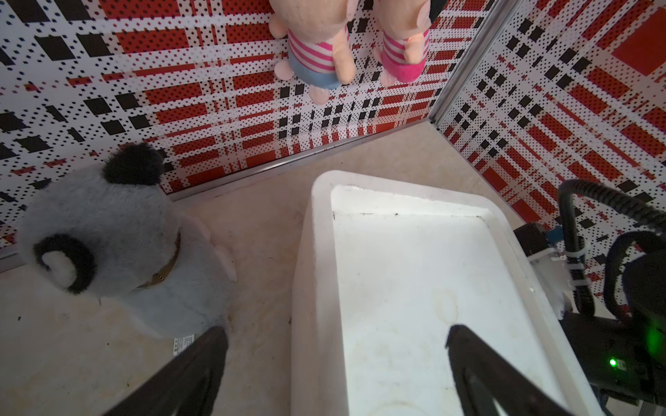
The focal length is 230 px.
> Check whether the grey koala plush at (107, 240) lies right of the TCP.
(A) Yes
(B) No
(B) No
> How far forward until the jaws are level with the grey koala plush?
(A) 0.03 m
(B) 0.10 m
(C) 0.06 m
(D) 0.04 m
(B) 0.10 m
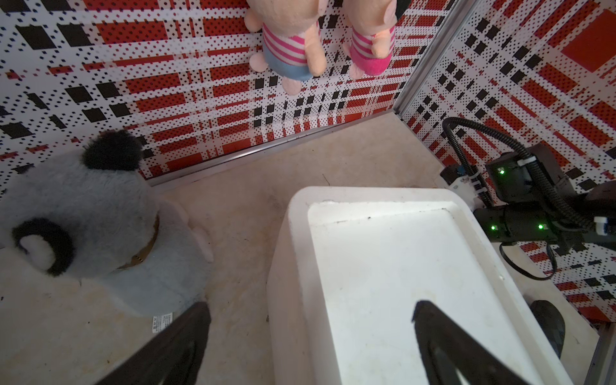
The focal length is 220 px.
> Check whether the grey plush toy lies right of the TCP.
(A) No
(B) Yes
(A) No
> How far forward until the jaws are level with the grey plush toy?
(A) 0.09 m
(B) 0.04 m
(C) 0.06 m
(A) 0.09 m
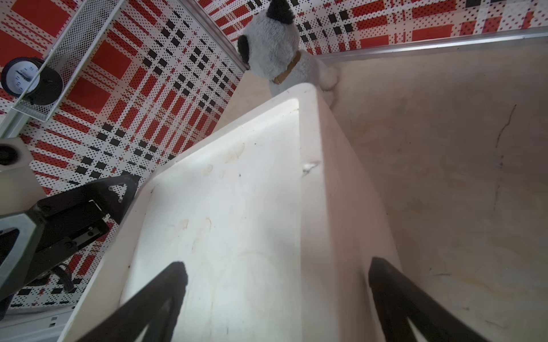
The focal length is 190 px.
> Check whether the grey plush toy lies right of the TCP.
(A) No
(B) Yes
(A) No
> How far forward until the jaws are level with the grey plush toy?
(A) 0.16 m
(B) 0.35 m
(B) 0.35 m
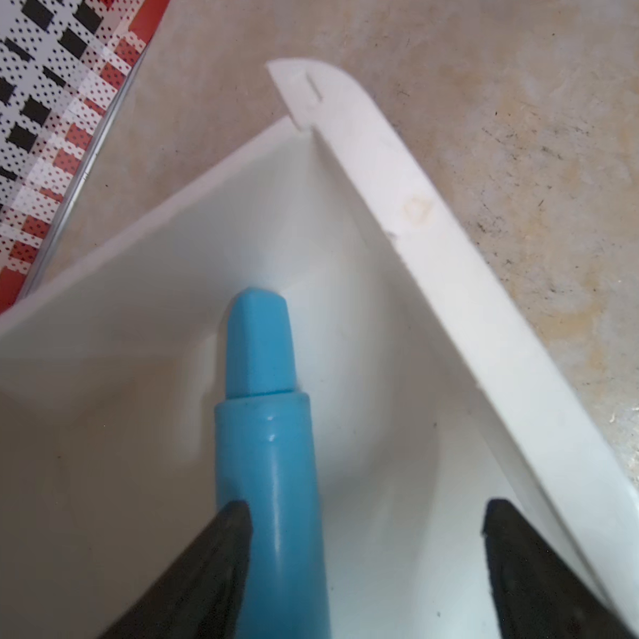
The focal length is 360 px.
> Check whether the blue highlighter lies right of the TCP.
(A) No
(B) Yes
(A) No
